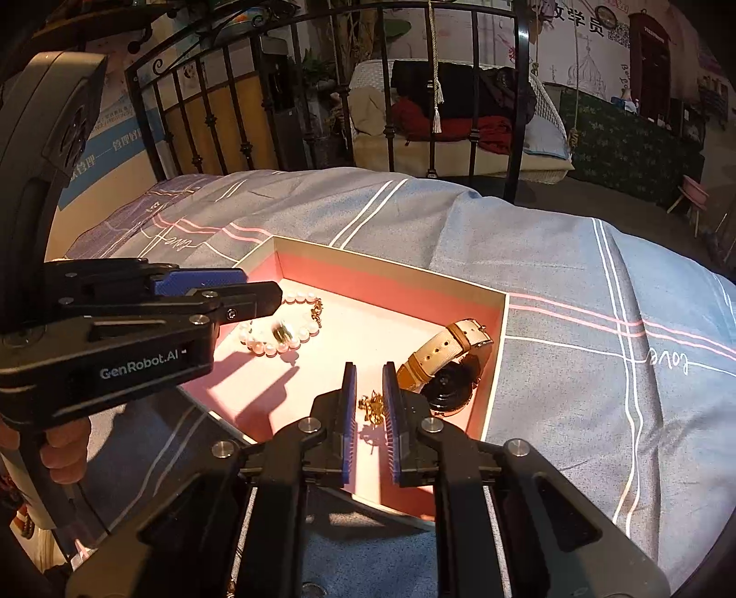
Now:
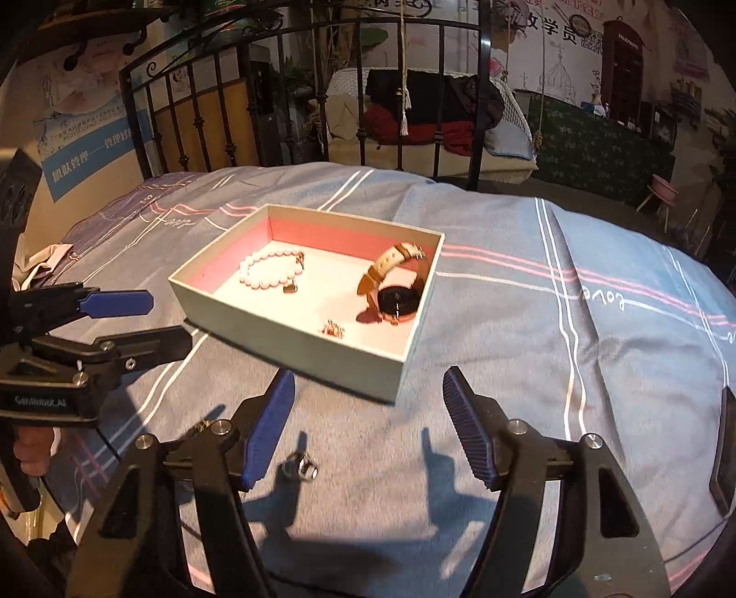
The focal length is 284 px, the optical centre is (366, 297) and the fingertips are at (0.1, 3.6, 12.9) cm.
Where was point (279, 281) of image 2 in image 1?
[289, 345]
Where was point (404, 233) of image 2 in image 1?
[457, 289]
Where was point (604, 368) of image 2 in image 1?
[662, 458]
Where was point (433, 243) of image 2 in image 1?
[494, 305]
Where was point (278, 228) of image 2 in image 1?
[291, 264]
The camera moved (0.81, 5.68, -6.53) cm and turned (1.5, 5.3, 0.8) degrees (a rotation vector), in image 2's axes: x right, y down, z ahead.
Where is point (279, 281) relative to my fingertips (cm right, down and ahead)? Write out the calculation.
In image 1: (289, 345)
Lens distortion: small
With the camera's turn undone = (289, 345) rotated by (-1.5, -5.3, -0.8) degrees = (260, 356)
Parallax in y = 356 - 281 = 75 px
Pixels from centre = 356 - 297 = 59 px
Depth = (focal length * move down - pixels from centre * move ahead) / parallax = (284 * 5.68 - 59 * (-6.53)) / 75 = (1613.12 - (-385.27)) / 75 = 1998.39 / 75 = 26.6 cm
Right of the camera ≈ -8.5 cm
Down from the camera ≈ -1.6 cm
From the fingertips = (right, down, depth) - fingertips = (-8.5, -1.6, 26.6) - (0.1, 3.6, 12.9) = (-8.6, -5.2, 13.7) cm
Between the fingers? no
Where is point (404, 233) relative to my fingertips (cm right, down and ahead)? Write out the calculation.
In image 1: (457, 289)
Lens distortion: small
With the camera's turn undone = (457, 289) rotated by (-1.5, -5.3, -0.8) degrees = (429, 295)
Parallax in y = 295 - 233 = 62 px
Pixels from centre = 295 - 297 = -2 px
Depth = (focal length * move down - pixels from centre * move ahead) / parallax = (284 * 5.68 - (-2) * (-6.53)) / 62 = (1613.12 - 13.06) / 62 = 1600.06 / 62 = 25.8 cm
Right of the camera = (x - centre x) * depth / focal length = (404 - 366) * 25.8 / 284 = 3.5 cm
Down from the camera = (y - centre y) * depth / focal length = (233 - 297) * 25.8 / 284 = -5.8 cm
From the fingertips = (right, down, depth) - fingertips = (3.5, -5.8, 25.8) - (0.1, 3.6, 12.9) = (3.4, -9.4, 12.9) cm
Between the fingers? no
